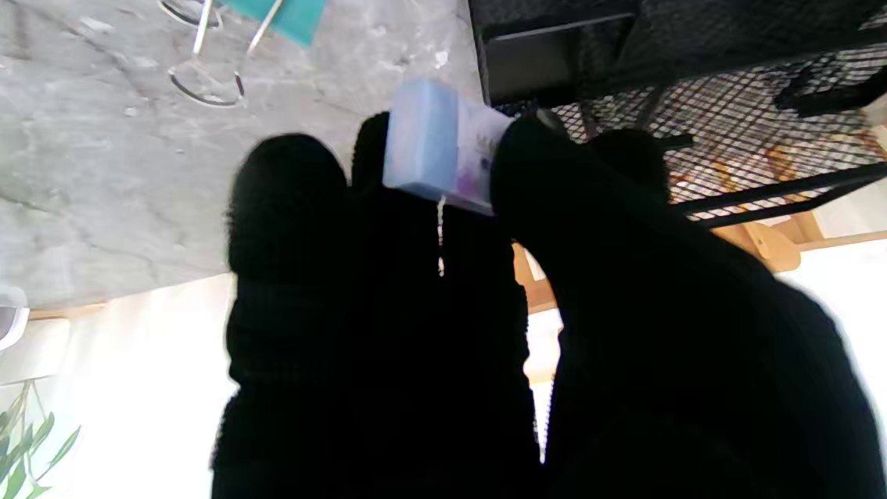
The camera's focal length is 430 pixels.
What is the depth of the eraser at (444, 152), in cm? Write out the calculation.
Actual span ≈ 2.2 cm
Edges: (431, 200), (460, 94)
Span in the image = √((460 − 431)² + (200 − 94)²) = 110 px
Distance from the camera = focal length × actual span ÷ span in the image = 430 × 2.2 ÷ 110 = 8.6 cm
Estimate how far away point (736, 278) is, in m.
0.06
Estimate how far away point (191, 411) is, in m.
0.42
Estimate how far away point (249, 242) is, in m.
0.07
